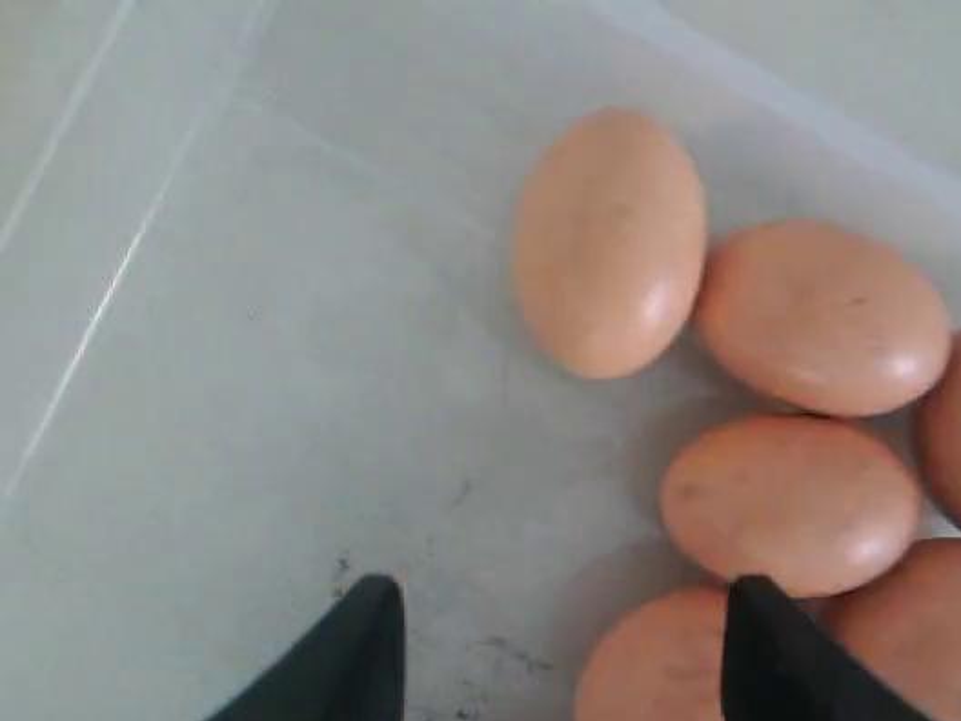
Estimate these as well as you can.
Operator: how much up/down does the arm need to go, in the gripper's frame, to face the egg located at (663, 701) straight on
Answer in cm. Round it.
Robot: 5 cm down.
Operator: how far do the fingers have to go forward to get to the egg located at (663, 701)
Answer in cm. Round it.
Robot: 5 cm.
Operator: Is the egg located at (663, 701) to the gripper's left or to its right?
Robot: Right.
